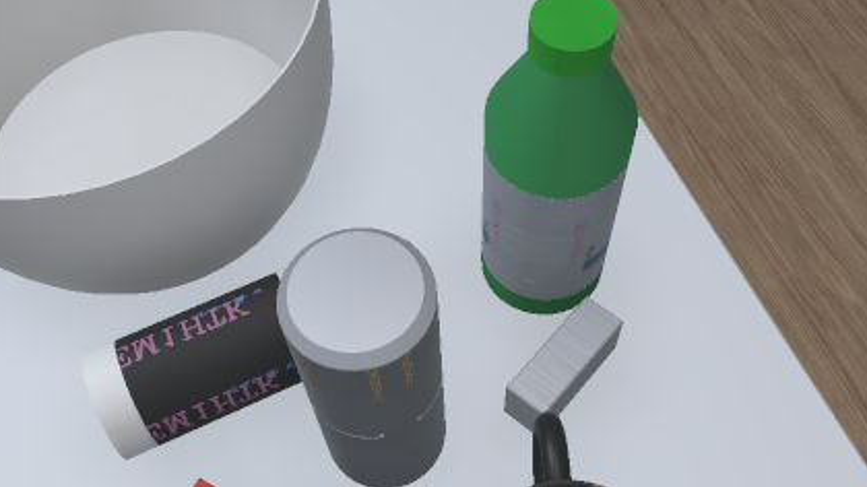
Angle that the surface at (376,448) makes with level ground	90 degrees
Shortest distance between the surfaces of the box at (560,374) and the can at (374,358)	0.03 meters
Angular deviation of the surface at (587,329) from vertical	90 degrees
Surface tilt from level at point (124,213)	89 degrees
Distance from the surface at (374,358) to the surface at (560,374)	0.13 meters
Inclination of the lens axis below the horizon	58 degrees
